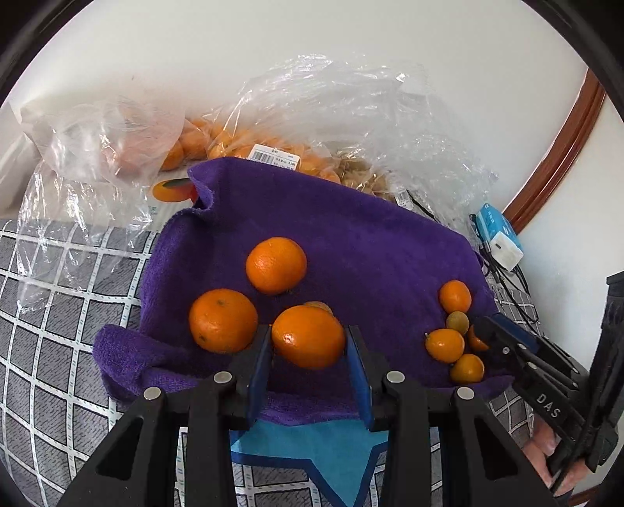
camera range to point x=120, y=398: 3.6 inches
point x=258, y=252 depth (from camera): 6.0 inches
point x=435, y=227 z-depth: 10.7 inches
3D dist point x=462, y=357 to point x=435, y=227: 6.6 inches
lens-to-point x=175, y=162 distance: 9.0 inches
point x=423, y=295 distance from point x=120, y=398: 10.6 inches
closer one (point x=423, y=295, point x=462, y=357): point x=462, y=357
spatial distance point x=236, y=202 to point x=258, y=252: 3.3 inches
